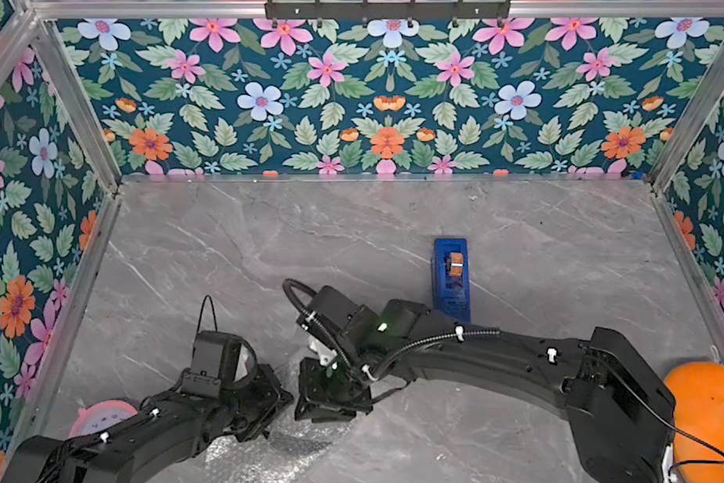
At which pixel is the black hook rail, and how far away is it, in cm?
(365, 9), 93.6 cm
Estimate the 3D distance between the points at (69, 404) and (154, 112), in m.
0.558
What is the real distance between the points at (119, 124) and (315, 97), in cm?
40.3
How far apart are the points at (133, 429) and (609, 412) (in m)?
0.436
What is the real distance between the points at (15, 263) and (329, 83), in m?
0.627
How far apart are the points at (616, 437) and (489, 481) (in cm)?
41.4
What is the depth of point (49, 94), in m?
1.048
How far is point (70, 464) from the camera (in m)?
0.482
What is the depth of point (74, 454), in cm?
48.3
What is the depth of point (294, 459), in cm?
83.3
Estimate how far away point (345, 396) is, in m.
0.731
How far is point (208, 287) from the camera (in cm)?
106.0
